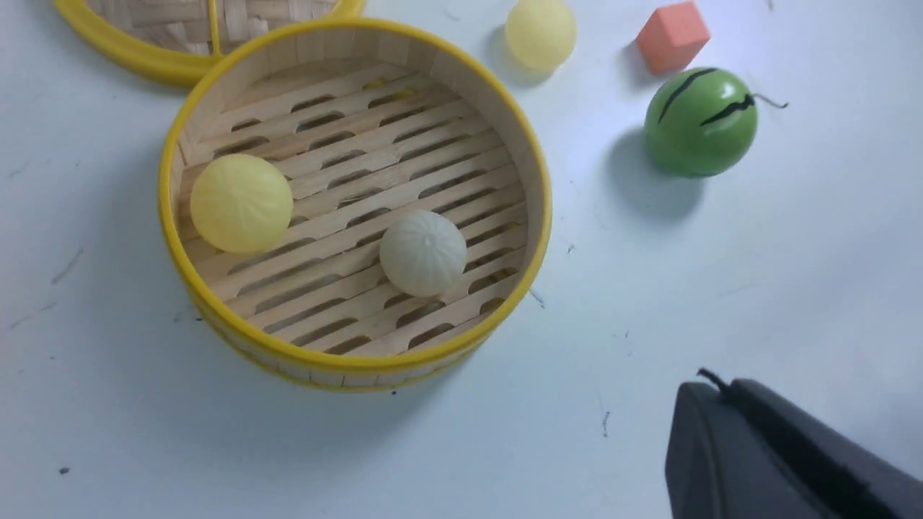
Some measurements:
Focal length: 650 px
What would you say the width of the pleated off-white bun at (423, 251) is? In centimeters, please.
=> 5.1 centimeters, roughly.
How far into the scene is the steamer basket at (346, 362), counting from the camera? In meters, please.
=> 0.330 meters.
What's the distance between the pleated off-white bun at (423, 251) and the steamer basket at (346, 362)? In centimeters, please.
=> I'd say 7.8 centimeters.
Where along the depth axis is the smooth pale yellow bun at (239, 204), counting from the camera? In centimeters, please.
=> 35.1 centimeters or so.
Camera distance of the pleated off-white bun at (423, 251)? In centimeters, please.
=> 36.8 centimeters.
